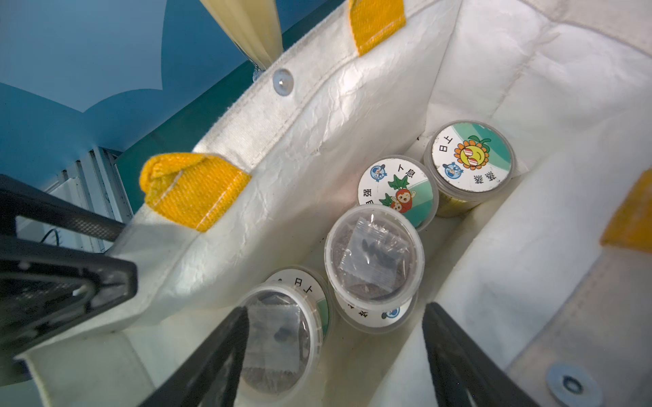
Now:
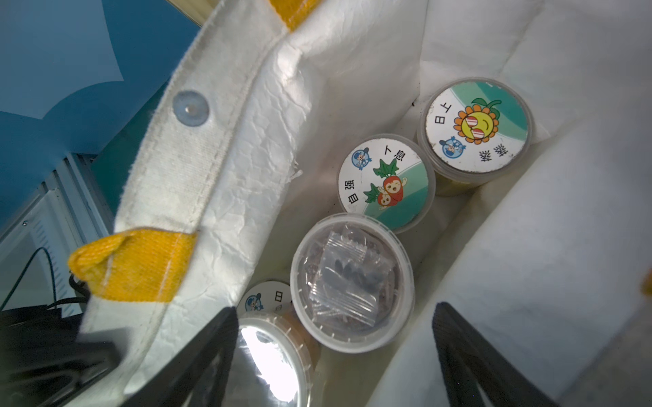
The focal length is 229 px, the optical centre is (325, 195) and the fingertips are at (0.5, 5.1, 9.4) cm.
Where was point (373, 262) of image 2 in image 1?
[393, 242]
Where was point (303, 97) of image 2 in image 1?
[348, 109]
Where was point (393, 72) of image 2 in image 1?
[410, 109]
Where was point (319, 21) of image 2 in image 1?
[377, 55]
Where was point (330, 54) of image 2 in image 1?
[379, 82]
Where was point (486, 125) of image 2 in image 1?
[479, 156]
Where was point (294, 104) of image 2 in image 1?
[340, 111]
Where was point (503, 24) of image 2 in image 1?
[495, 82]
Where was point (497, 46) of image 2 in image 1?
[490, 98]
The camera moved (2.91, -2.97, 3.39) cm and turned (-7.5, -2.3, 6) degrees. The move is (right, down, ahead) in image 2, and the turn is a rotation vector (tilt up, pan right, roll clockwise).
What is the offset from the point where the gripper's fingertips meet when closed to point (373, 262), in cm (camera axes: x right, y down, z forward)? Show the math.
Same point in image 1: (393, 242)
Lens distortion: small
With the camera's turn undone = (393, 242) rotated by (7.5, 2.3, -6) degrees = (405, 204)
Parallax in y = 204 - 262 = -58 px
Pixels from centre = 204 - 195 = 9 px
Depth = (focal length · move down - pixels from centre · move ahead) / parallax = (229 · (-2.97) - 9 · 3.39) / (-58) = (-680.13 - 30.51) / (-58) = -710.64 / (-58) = 12.3 cm
Right of the camera ≈ 2.6 cm
Down from the camera ≈ 3.3 cm
Offset = (right, down, depth) - fingertips = (2.6, 3.3, 12.3) - (0.5, 5.1, 9.4) = (2.1, -1.8, 2.9) cm
Between the fingers? no
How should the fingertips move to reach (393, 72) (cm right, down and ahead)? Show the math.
Same point in image 1: (410, 109)
Lens distortion: small
With the camera's turn undone = (410, 109) rotated by (7.5, 2.3, -6) degrees = (415, 61)
Parallax in x = 415 - 393 = 22 px
Pixels from centre = 415 - 325 = 90 px
Depth = (focal length · move right - pixels from centre · move ahead) / parallax = (229 · 2.91 - 90 · 3.39) / 22 = (666.39 - 305.1) / 22 = 361.29 / 22 = 16.4 cm
Right of the camera ≈ 4.9 cm
Down from the camera ≈ -8.2 cm
Offset = (right, down, depth) - fingertips = (4.9, -8.2, 16.4) - (0.5, 5.1, 9.4) = (4.4, -13.3, 7.0) cm
Between the fingers? no
